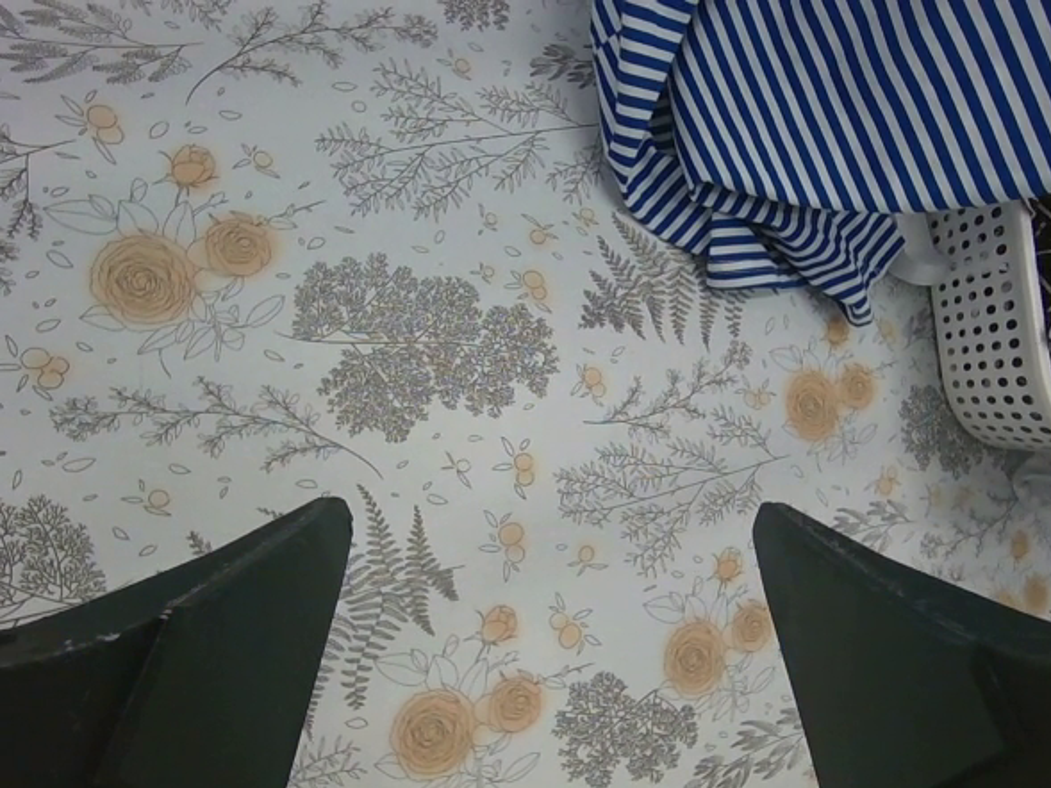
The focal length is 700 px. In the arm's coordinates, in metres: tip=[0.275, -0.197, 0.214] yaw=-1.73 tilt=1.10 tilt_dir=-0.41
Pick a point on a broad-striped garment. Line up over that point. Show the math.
Broad-striped garment: pixel (771, 125)
Where the gripper would land: (372, 534)
Offset right in the image ≈ 0.180 m
Offset up in the image ≈ 0.212 m
Image right, in the arm's axes = (cos(yaw), sin(yaw)) = (cos(-1.73), sin(-1.73)) = (-0.159, -0.987)
Image up, in the arm's axes = (-sin(yaw), cos(yaw)) = (0.987, -0.159)
Move = offset right × image right + offset up × image up = 0.180 × (-0.159, -0.987) + 0.212 × (0.987, -0.159) = (0.181, -0.211) m
New position = tip + move = (0.275, -0.197) + (0.181, -0.211) = (0.456, -0.408) m
Length of the move = √(0.181² + (-0.211)²) = 0.278 m
Lined up to begin with (within 0.02 m)? 0.278 ≥ 0.02, so no
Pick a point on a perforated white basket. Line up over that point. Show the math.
Perforated white basket: pixel (1001, 387)
Where the gripper would land: (372, 534)
Offset right in the image ≈ 0.362 m
Offset up in the image ≈ 0.093 m
Image right, in the arm's axes = (cos(yaw), sin(yaw)) = (cos(-1.73), sin(-1.73)) = (-0.159, -0.987)
Image up, in the arm's axes = (-sin(yaw), cos(yaw)) = (0.987, -0.159)
Move = offset right × image right + offset up × image up = 0.362 × (-0.159, -0.987) + 0.093 × (0.987, -0.159) = (0.034, -0.372) m
New position = tip + move = (0.275, -0.197) + (0.034, -0.372) = (0.309, -0.569) m
Length of the move = √(0.034² + (-0.372)²) = 0.374 m
Lined up to begin with (within 0.02 m)? 0.374 ≥ 0.02, so no
